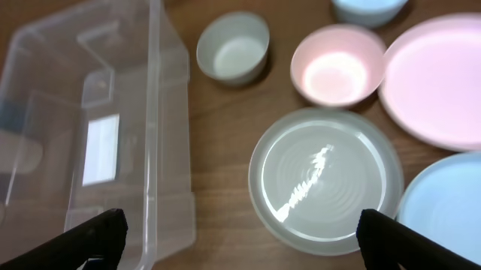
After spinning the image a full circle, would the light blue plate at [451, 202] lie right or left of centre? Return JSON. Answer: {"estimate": "right"}
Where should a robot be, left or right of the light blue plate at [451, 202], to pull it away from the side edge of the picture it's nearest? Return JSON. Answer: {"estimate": "left"}
